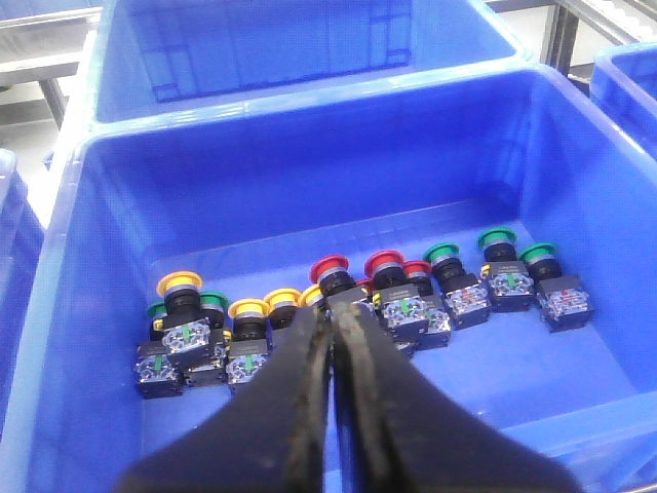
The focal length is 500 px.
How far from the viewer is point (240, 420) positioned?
7.2cm

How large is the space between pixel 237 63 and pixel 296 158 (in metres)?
0.328

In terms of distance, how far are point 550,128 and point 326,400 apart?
0.412 m

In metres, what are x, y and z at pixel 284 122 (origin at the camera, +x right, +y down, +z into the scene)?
(-0.039, -0.089, 0.442)

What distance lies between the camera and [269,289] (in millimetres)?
494

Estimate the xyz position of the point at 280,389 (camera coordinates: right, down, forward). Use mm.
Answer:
(-8, 27, 82)

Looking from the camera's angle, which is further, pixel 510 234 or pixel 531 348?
pixel 510 234

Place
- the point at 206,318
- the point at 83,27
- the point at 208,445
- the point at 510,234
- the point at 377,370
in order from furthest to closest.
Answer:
1. the point at 83,27
2. the point at 510,234
3. the point at 206,318
4. the point at 377,370
5. the point at 208,445

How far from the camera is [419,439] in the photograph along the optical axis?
65mm

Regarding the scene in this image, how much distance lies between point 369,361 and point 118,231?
40.2 cm

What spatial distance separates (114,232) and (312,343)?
0.378m

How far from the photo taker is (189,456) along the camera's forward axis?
61 mm

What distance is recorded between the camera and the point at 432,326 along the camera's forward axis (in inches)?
16.82

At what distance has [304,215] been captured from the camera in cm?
52.4

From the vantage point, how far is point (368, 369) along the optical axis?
8.9 centimetres

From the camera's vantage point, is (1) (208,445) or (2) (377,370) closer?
(1) (208,445)

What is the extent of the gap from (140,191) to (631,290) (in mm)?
416

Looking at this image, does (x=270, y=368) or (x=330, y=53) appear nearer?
(x=270, y=368)

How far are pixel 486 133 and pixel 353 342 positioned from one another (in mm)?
441

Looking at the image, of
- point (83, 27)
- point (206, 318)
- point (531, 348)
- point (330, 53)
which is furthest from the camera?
point (83, 27)

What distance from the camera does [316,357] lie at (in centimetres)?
10.1

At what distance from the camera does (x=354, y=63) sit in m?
0.767

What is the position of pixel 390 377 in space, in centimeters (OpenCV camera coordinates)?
(1.0, 2.6, 8.5)
